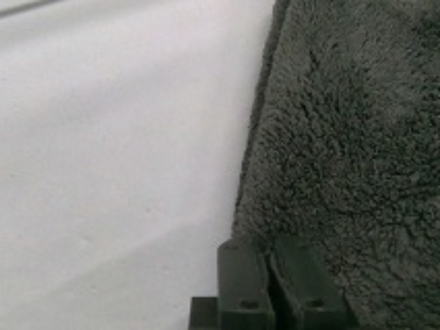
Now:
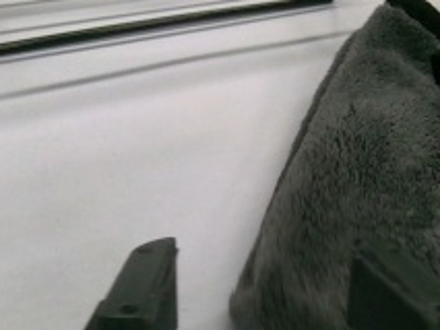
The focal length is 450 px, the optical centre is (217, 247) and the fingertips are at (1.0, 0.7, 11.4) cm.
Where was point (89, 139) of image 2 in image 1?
[45, 76]
